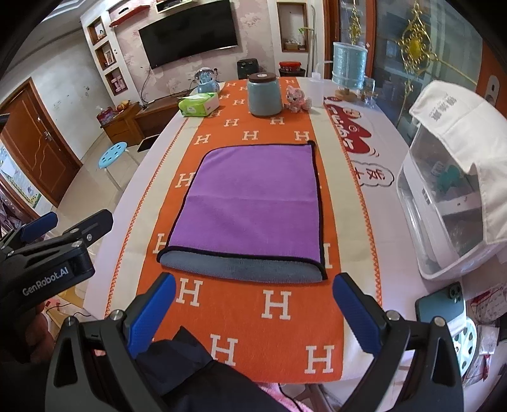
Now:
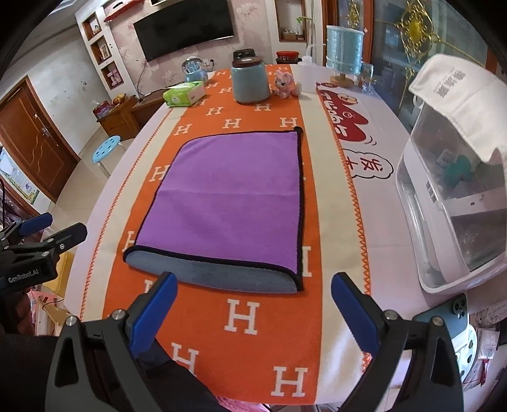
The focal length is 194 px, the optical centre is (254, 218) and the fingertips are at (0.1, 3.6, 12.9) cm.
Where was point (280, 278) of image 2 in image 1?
[308, 269]
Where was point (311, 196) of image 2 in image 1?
[327, 201]
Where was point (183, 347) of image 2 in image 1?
[222, 338]
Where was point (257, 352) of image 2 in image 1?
[291, 334]
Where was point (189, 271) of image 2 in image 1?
[226, 267]
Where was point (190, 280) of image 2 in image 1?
[228, 275]
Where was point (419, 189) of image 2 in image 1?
[416, 194]
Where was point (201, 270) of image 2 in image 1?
[237, 266]
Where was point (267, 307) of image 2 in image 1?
[298, 295]
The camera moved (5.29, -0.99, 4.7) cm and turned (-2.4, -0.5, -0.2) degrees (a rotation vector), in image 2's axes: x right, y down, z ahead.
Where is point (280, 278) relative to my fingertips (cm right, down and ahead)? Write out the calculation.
In image 1: (308, 269)
Lens distortion: too large to triangulate
Estimated depth ≈ 24.0 cm
Right of the camera ≈ 3.3 cm
Down from the camera ≈ 7.8 cm
Offset = (right, down, depth) - fingertips = (3.3, 7.8, 24.0) - (0.1, 3.6, 12.9) = (3.2, 4.2, 11.1) cm
If I closed now, would that point be between the fingertips? no
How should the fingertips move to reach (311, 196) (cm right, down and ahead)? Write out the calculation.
In image 1: (327, 201)
Lens distortion: too large to triangulate
Estimated depth ≈ 32.1 cm
Right of the camera ≈ 9.7 cm
Down from the camera ≈ -3.7 cm
Offset = (right, down, depth) - fingertips = (9.7, -3.7, 32.1) - (0.1, 3.6, 12.9) = (9.6, -7.3, 19.2) cm
If I closed now, would that point be between the fingertips? no
